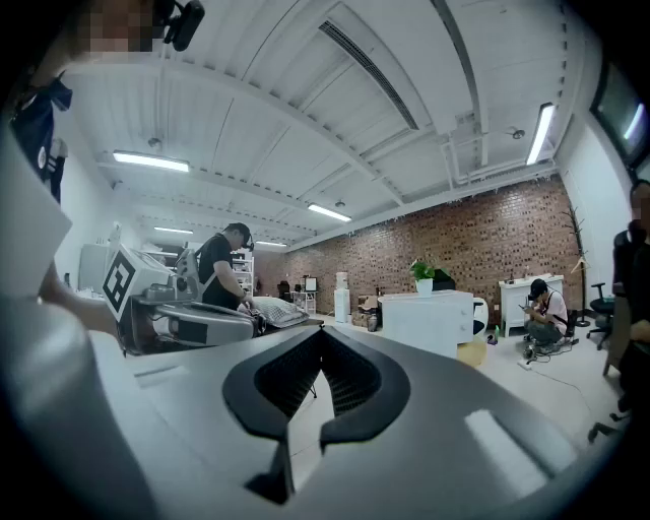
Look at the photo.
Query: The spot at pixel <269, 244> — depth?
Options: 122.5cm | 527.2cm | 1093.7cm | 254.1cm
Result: 527.2cm
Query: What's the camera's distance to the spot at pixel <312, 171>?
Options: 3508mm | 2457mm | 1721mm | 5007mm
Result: 2457mm
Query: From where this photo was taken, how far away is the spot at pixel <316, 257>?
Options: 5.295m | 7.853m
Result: 5.295m
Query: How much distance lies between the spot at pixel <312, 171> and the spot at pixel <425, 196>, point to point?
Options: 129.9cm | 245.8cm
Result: 245.8cm
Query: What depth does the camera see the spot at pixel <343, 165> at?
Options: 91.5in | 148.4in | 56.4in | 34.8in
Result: 91.5in
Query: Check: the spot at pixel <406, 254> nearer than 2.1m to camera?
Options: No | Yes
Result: No
